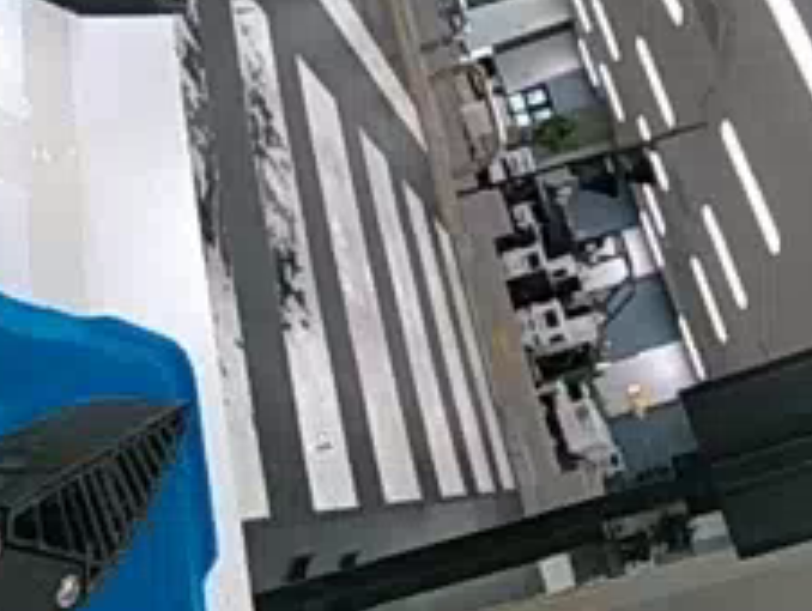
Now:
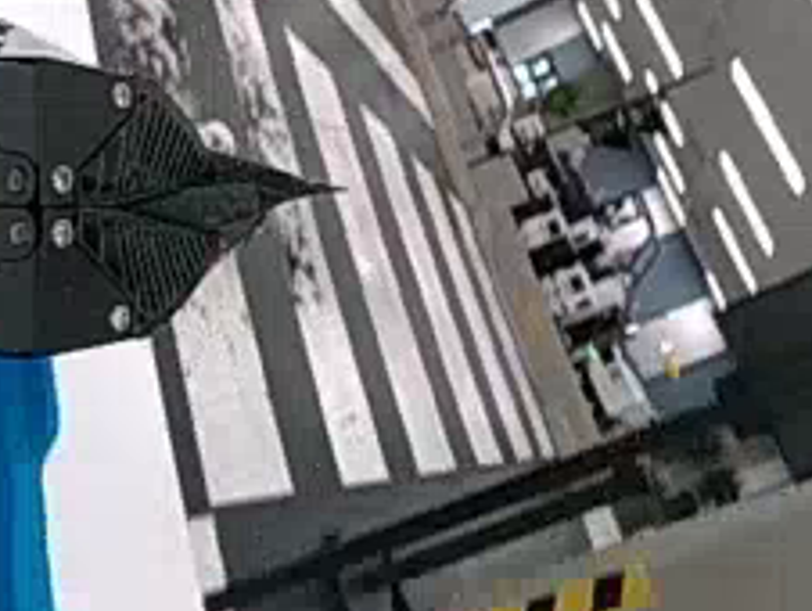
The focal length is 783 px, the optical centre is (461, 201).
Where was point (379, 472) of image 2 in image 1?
[348, 499]
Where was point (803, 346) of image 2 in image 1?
[752, 436]
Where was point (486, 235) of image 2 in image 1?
[468, 264]
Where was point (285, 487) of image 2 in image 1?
[262, 511]
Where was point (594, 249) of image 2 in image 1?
[571, 286]
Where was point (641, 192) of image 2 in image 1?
[622, 232]
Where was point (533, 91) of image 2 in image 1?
[526, 120]
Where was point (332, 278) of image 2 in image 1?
[320, 305]
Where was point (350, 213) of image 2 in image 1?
[341, 239]
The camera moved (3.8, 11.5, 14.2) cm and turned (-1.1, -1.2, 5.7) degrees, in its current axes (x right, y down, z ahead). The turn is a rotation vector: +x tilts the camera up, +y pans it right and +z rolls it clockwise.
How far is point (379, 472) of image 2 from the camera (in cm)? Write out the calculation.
Match in image 1: (348, 499)
Lens distortion: small
Corrected for the turn = (348, 499) rotated by (1.1, 1.2, -5.7) degrees = (395, 490)
Shift in y = 490 − 472 = 18 px
Pixels from centre = 490 − 201 = 289 px
Depth = (focal length × move down − pixels from centre × move ahead) ÷ shift = (783 × 11.5 − 289 × 14.2) ÷ 18 = (9004.5 − 4103.8) ÷ 18 = 4900.7 ÷ 18 = 272.3 cm
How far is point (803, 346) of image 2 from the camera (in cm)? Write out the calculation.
Match in image 1: (752, 436)
Lens distortion: small
Corrected for the turn = (752, 436) rotated by (1.1, 1.2, -5.7) degrees = (791, 391)
Shift in y = 391 − 346 = 45 px
Pixels from centre = 391 − 201 = 190 px
Depth = (focal length × move down − pixels from centre × move ahead) ÷ shift = (783 × 11.5 − 190 × 14.2) ÷ 45 = (9004.5 − 2698) ÷ 45 = 6306.5 ÷ 45 = 140.1 cm
